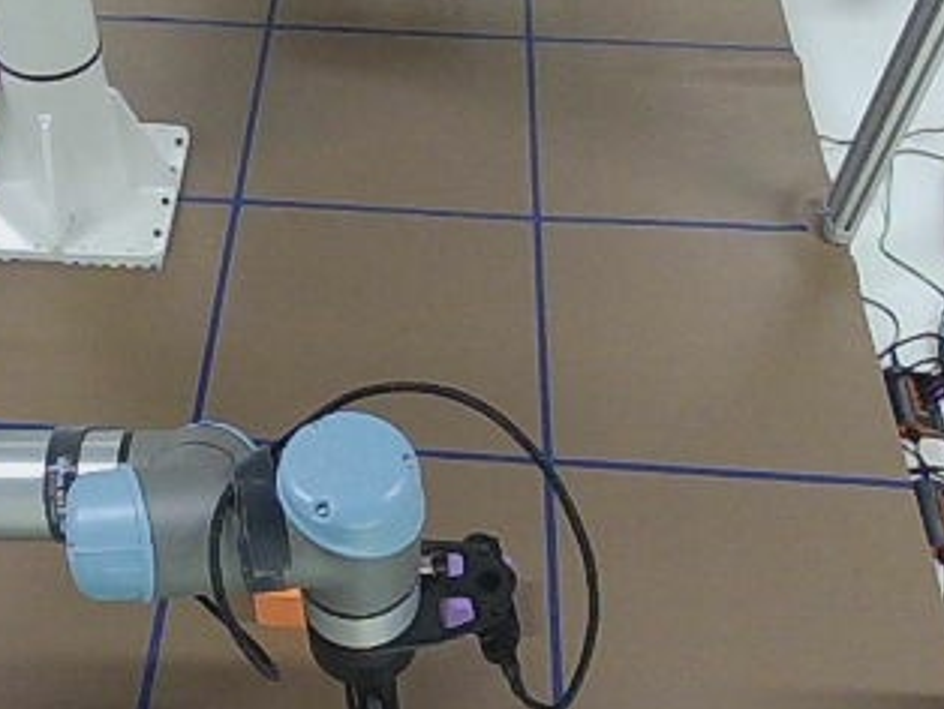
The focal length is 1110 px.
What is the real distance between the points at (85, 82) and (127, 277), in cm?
23.4
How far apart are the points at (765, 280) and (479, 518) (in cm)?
52.8
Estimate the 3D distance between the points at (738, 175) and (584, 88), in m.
0.267
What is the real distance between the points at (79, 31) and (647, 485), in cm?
81.1
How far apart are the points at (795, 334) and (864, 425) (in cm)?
14.7
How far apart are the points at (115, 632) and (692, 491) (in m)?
0.634
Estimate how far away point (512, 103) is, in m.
1.603
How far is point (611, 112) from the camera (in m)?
1.586
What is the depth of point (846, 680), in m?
1.083
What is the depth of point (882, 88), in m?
1.274
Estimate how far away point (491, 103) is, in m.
1.606
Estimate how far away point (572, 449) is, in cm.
124.7
